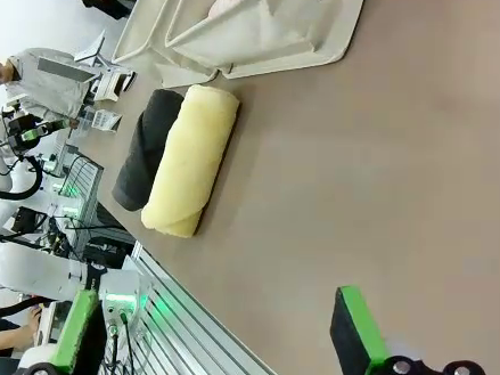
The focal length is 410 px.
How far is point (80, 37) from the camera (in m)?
4.680
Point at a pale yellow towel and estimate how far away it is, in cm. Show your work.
Position in the image: (198, 135)
Edge pixels: (166, 232), (214, 89)
Apparent size = √((214 - 166)² + (232 - 89)²) = 151 px
Physical size ≈ 20.5 cm
Distance = focal length · physical size / apparent size = 410 · 20.5 / 151 = 55.7 cm
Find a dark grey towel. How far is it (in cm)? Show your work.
Position in the image: (132, 188)
Edge pixels: (125, 209), (168, 90)
Apparent size = √((168 - 125)² + (209 - 90)²) = 127 px
Physical size ≈ 22.3 cm
Distance = focal length · physical size / apparent size = 410 · 22.3 / 127 = 72.0 cm
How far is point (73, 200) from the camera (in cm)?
202.1
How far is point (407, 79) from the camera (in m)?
0.336
